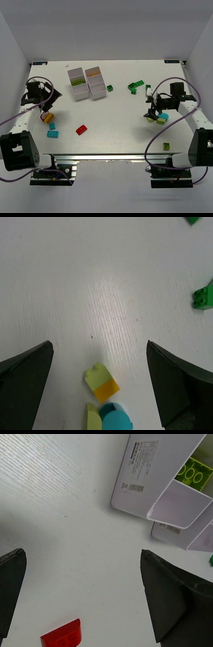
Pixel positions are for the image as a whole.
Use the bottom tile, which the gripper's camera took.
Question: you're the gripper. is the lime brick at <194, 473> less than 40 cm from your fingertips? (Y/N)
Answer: Y

